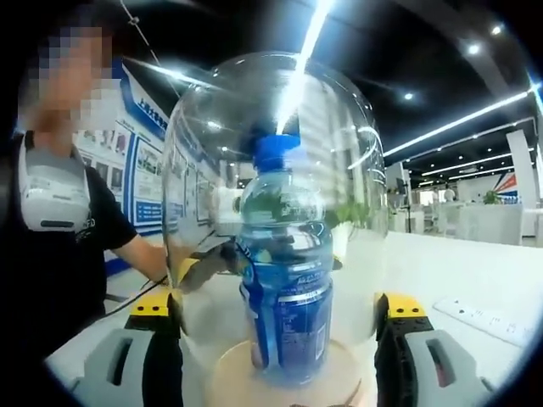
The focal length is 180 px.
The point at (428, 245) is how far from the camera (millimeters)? 571 millimeters.
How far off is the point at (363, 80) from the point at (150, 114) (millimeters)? 3107 millimeters.
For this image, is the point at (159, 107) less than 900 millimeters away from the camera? No.
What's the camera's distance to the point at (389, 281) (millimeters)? 339 millimeters.
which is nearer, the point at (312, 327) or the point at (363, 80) The point at (312, 327).
